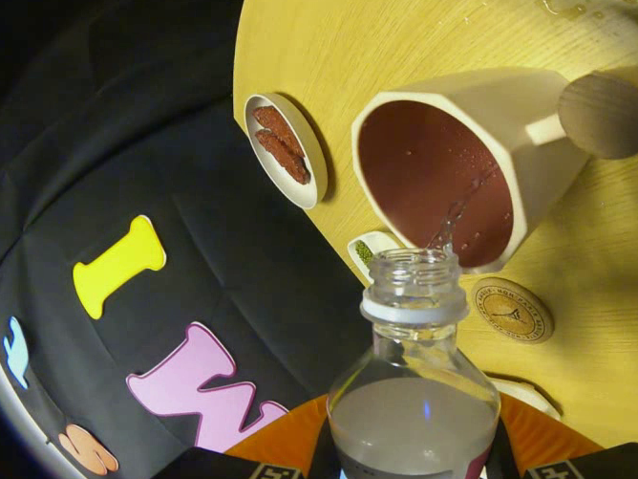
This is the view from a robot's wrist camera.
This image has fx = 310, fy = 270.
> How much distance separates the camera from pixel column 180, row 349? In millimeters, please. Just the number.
593
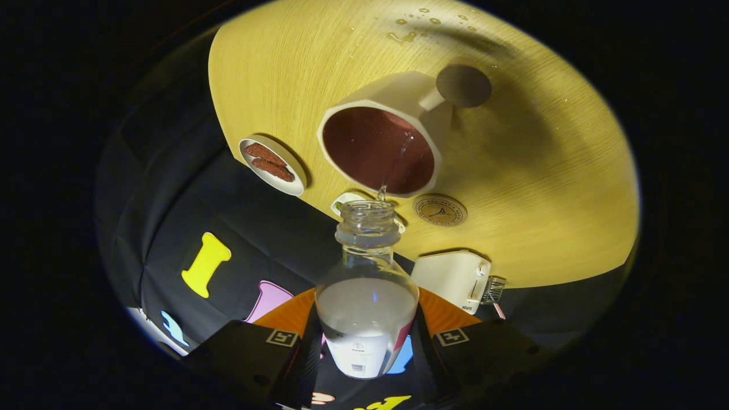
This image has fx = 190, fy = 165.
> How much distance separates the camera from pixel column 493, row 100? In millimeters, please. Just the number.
103
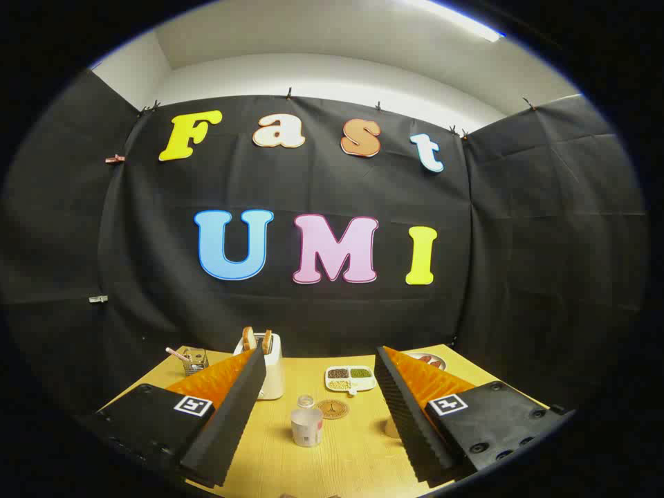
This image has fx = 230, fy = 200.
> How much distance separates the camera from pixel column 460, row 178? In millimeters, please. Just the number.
1112
